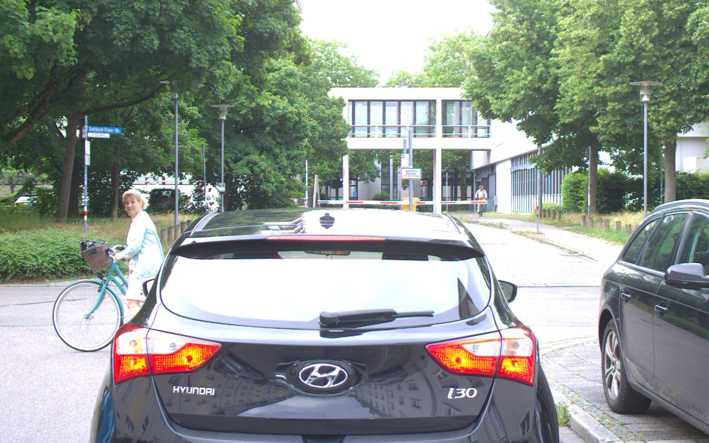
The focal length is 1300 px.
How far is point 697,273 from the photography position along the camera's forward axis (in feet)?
22.5

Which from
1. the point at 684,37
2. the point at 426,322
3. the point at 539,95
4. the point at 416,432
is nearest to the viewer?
the point at 416,432

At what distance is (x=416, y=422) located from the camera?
4407mm

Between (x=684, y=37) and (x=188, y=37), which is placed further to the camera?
(x=684, y=37)

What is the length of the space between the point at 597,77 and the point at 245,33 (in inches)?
744

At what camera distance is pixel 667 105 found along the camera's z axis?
1652 inches

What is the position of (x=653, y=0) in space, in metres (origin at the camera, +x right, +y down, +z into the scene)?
(9.61, -7.04, 41.68)

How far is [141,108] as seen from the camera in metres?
48.5

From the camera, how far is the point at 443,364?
456 cm

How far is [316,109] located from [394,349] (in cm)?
5433

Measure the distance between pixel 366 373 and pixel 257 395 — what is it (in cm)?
38

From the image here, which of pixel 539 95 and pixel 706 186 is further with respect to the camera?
pixel 706 186

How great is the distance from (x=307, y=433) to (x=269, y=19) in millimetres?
31762

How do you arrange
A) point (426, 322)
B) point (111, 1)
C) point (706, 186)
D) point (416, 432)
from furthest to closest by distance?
point (706, 186) > point (111, 1) > point (426, 322) > point (416, 432)

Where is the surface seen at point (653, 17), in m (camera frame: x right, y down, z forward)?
(9.56, -6.49, 41.48)

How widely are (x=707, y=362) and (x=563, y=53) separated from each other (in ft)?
140

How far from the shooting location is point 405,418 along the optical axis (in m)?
4.44

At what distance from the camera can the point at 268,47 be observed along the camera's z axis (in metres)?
36.0

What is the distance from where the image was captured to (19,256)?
23.8 meters

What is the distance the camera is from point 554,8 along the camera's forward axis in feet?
162

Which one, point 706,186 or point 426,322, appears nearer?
point 426,322

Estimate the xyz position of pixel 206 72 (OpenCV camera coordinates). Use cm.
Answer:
(-351, -350, 3065)

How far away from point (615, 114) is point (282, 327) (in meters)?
39.3
